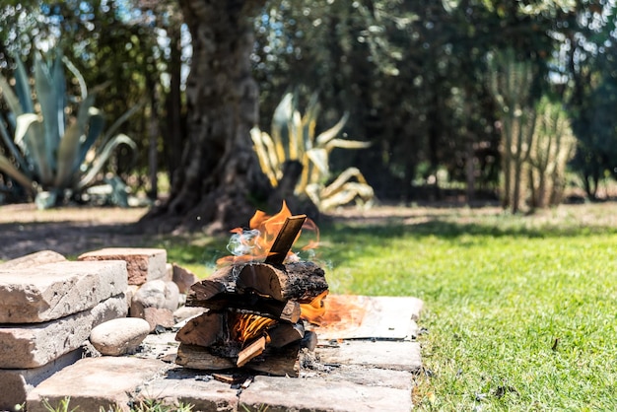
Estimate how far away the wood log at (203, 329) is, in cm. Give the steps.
Edge pixels: (176, 333), (223, 333)
Real span ≈ 20.7 cm
Span in the image = 223 - 176 = 47 px
Focal length ≈ 770 px
Distance from the camera = focal length × real span / span in the image = 770 × 20.7 / 47 = 339.1 cm
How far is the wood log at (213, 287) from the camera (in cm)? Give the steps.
Edge pixels: (185, 305), (234, 278)
Real span ≈ 24.8 cm
Span in the image = √((234 - 185)² + (305 - 278)²) = 56 px
Distance from the camera = focal length × real span / span in the image = 770 × 24.8 / 56 = 341.0 cm
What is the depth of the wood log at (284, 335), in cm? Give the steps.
Edge pixels: (268, 333), (304, 333)
Real span ≈ 15.8 cm
Span in the image = 304 - 268 = 36 px
Distance from the camera = focal length × real span / span in the image = 770 × 15.8 / 36 = 337.9 cm
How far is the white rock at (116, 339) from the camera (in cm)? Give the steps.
Edge pixels: (92, 345), (150, 326)
Real span ≈ 28.8 cm
Span in the image = √((150 - 92)² + (345 - 326)²) = 61 px
Distance from the camera = focal length × real span / span in the image = 770 × 28.8 / 61 = 363.5 cm
